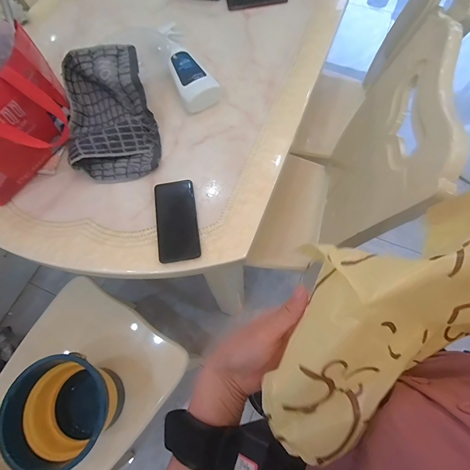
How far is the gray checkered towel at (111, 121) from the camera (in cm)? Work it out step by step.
Edges: (111, 44), (111, 182)
Real span ≈ 28.9 cm
Apparent span = 182 − 44 = 138 px
Focal length ≈ 300 px
Distance = focal length × real span ÷ apparent span = 300 × 28.9 ÷ 138 = 62.8 cm
